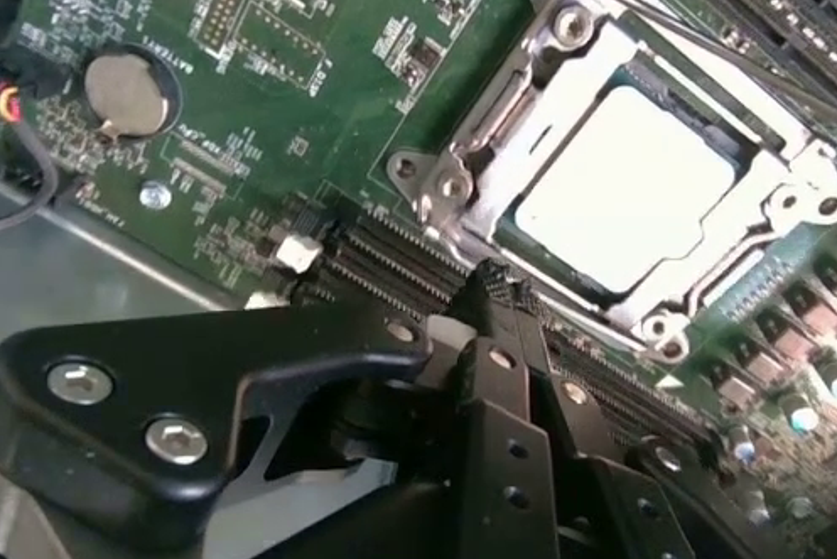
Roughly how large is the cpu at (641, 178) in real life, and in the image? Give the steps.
Actual size ≈ 4.3 cm
Endpoints: (574, 267), (683, 124)
Size in pixels = √((683 - 574)² + (267 - 124)²) = 180 px
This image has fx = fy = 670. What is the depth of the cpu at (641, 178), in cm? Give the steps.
Depth = focal length · actual size / size in pixels = 670 · 4.3 / 180 = 16.0 cm
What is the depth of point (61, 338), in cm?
7.5
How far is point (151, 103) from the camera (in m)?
0.16
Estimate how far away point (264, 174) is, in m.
0.18
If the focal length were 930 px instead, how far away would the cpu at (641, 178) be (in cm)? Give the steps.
Depth = focal length · actual size / size in pixels = 930 · 4.3 / 180 = 22.2 cm
